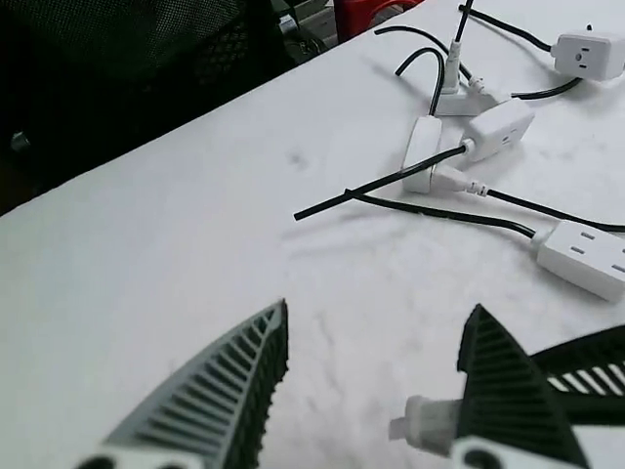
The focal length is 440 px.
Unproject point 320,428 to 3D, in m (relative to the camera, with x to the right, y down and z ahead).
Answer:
(0.009, 0.098, 0.219)

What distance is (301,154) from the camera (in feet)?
1.028

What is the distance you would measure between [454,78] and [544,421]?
28.5 centimetres

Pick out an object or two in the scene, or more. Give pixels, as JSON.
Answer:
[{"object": "plug", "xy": [423, 430]}]

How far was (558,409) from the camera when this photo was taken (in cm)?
8.2

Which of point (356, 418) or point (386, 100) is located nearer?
point (356, 418)

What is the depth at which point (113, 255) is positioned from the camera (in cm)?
30.1

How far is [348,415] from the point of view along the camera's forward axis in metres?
0.219

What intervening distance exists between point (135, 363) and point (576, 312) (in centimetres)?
24.0

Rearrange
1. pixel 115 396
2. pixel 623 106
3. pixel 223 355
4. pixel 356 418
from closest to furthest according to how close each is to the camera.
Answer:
pixel 223 355 < pixel 356 418 < pixel 115 396 < pixel 623 106

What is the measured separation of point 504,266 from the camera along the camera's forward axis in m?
0.245

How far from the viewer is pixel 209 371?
0.323 feet

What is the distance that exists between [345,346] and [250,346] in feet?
0.456

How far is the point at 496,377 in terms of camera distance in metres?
0.093

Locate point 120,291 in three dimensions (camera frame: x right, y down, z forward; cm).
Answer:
(-11.6, 4.0, 28.5)

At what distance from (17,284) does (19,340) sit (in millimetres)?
43

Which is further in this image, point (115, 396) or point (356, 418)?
point (115, 396)

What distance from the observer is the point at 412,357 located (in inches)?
8.97
